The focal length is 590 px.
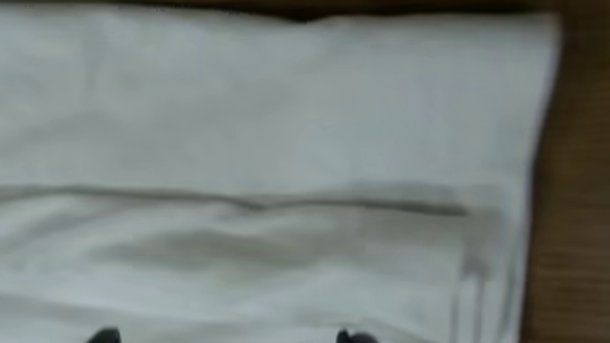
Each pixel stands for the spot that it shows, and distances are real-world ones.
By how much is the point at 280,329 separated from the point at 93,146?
9.0 cm

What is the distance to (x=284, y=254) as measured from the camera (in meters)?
0.195

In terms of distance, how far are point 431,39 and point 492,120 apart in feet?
0.090

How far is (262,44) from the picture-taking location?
167 mm

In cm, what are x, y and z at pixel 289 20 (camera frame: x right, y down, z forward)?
(-0.5, -4.2, 16.2)

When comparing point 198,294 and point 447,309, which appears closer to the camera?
point 447,309

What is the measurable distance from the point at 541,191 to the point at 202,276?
0.112 meters

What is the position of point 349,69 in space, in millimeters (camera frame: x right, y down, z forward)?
(12, -28, 164)

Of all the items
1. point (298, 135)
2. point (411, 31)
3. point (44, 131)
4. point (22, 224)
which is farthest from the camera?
point (22, 224)

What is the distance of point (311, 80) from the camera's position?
0.168 metres

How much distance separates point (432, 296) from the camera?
0.188 metres

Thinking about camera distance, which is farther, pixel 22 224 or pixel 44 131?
pixel 22 224

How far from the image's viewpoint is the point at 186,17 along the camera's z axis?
0.554 ft

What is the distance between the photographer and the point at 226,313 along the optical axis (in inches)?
8.29

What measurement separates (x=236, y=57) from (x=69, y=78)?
60mm

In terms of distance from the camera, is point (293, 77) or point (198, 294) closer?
point (293, 77)

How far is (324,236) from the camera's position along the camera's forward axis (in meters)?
0.188

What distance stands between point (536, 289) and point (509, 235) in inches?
0.76

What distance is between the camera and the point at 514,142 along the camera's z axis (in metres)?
0.162

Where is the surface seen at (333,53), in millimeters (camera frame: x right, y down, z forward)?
(7, -33, 163)

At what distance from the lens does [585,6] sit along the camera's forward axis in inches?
5.72

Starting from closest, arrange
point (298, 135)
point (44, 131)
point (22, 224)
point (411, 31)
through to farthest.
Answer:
point (411, 31) → point (298, 135) → point (44, 131) → point (22, 224)
